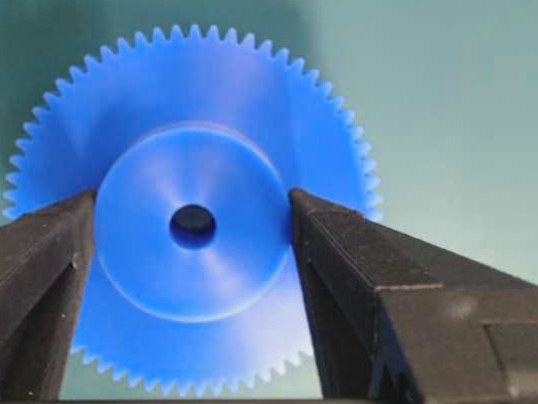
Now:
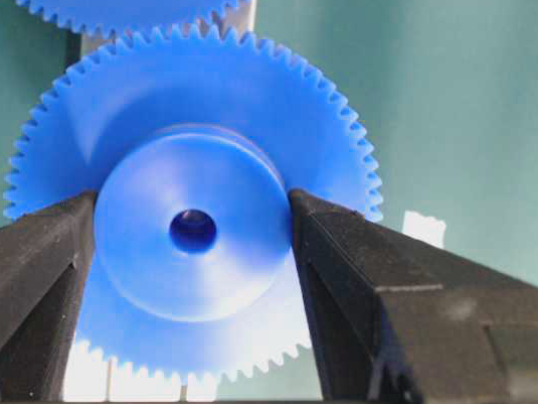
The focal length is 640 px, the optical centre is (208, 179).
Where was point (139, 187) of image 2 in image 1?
moved
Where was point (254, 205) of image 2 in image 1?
moved
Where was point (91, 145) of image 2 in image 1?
moved
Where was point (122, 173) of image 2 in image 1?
moved
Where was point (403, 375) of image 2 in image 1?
on the gripper
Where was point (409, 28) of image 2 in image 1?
out of view
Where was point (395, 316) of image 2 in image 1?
on the gripper
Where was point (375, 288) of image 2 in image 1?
on the gripper
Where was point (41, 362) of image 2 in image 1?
on the gripper
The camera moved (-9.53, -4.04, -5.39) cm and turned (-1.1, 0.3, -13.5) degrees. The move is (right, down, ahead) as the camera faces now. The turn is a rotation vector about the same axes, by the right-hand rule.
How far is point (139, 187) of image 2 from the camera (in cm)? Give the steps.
Match in image 1: it moved, so can't triangulate
Depth by eye ≈ 15.5 cm
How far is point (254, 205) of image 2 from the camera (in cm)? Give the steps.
Match in image 1: it moved, so can't triangulate
Depth by eye ≈ 15.6 cm
